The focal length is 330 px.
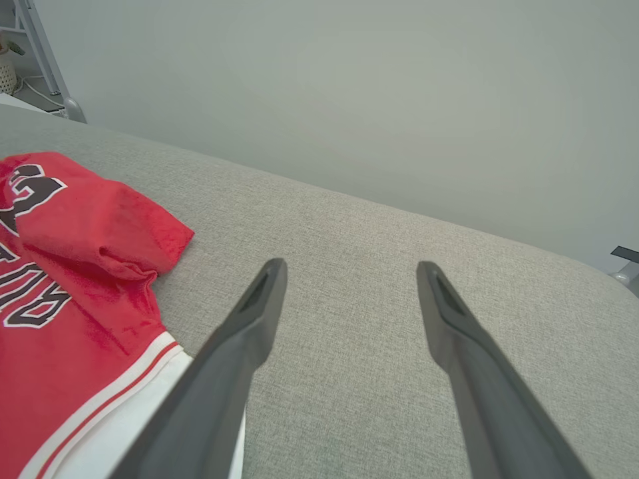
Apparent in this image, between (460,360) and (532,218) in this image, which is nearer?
(460,360)

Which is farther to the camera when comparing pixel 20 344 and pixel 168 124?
pixel 168 124

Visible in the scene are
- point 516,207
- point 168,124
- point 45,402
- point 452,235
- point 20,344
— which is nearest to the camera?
point 45,402

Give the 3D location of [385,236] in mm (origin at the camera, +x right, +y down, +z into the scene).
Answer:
(70, -3, 347)

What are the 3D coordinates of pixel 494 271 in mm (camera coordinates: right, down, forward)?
(180, 34, 327)

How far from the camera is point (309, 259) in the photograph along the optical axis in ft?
1.001

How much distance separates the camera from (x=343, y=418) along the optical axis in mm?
208

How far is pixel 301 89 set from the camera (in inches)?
20.67

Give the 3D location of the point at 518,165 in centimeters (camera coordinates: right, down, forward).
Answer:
(29.9, -11.0, 47.1)

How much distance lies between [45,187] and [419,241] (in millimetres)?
333

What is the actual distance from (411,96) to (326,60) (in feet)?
0.447

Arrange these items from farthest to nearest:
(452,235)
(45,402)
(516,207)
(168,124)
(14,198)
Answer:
(168,124), (516,207), (452,235), (14,198), (45,402)

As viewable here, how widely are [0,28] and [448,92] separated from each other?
2582 mm

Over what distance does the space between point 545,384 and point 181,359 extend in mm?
266

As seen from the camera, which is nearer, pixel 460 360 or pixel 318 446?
pixel 460 360

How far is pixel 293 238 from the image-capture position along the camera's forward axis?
32.5 cm

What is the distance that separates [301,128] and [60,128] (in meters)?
0.340

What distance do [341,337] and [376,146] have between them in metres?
0.377

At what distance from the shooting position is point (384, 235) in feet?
1.139

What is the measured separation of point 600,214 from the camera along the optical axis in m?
0.470

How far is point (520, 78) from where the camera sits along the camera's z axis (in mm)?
400

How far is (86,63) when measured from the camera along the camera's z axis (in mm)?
664

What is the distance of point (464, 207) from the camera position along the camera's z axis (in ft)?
1.795
